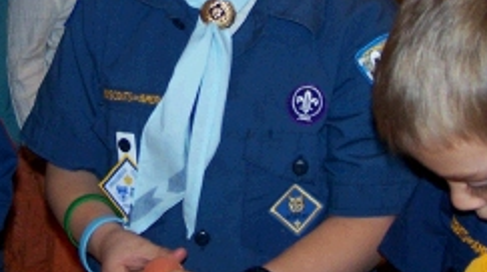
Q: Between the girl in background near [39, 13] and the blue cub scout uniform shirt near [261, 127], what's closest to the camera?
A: blue cub scout uniform shirt
